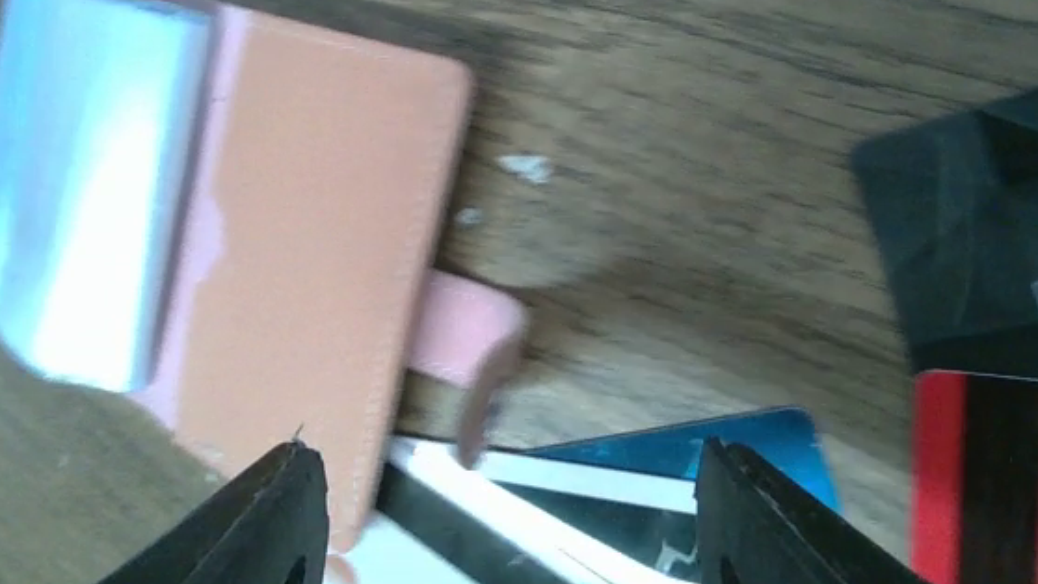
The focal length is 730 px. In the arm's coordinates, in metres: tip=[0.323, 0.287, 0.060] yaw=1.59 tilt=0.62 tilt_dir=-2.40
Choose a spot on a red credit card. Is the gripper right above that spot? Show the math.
Red credit card: pixel (1005, 465)
Spot straight below the gripper: (612, 411)
Gap right in the picture ~ 0.062 m
Gap up in the picture ~ -0.001 m
Picture right, in the arm's axes = (cos(yaw), sin(yaw)) = (cos(1.59), sin(1.59)) = (-0.019, 1.000)
Picture up, in the arm's axes = (-sin(yaw), cos(yaw)) = (-1.000, -0.019)
Move = gap right * picture right + gap up * picture up = 0.062 * (-0.019, 1.000) + (-0.001) * (-1.000, -0.019) = (0.000, 0.062) m
Goal = tip + move = (0.323, 0.287) + (0.000, 0.062) = (0.323, 0.349) m
Distance to move = sqrt(0.000**2 + 0.062**2) = 0.062 m
Lined up (within 0.02 m)? 0.062 >= 0.02, so no
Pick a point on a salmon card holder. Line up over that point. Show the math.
Salmon card holder: pixel (211, 179)
Spot straight below the gripper: (612, 411)
Gap right in the picture ~ -0.092 m
Gap up in the picture ~ 0.046 m
Picture right, in the arm's axes = (cos(yaw), sin(yaw)) = (cos(1.59), sin(1.59)) = (-0.019, 1.000)
Picture up, in the arm's axes = (-sin(yaw), cos(yaw)) = (-1.000, -0.019)
Move = gap right * picture right + gap up * picture up = -0.092 * (-0.019, 1.000) + 0.046 * (-1.000, -0.019) = (-0.044, -0.093) m
Goal = tip + move = (0.323, 0.287) + (-0.044, -0.093) = (0.279, 0.194) m
Distance to move = sqrt((-0.044)**2 + (-0.093)**2) = 0.103 m
Lined up to begin with (within 0.02 m)? 0.103 >= 0.02, so no
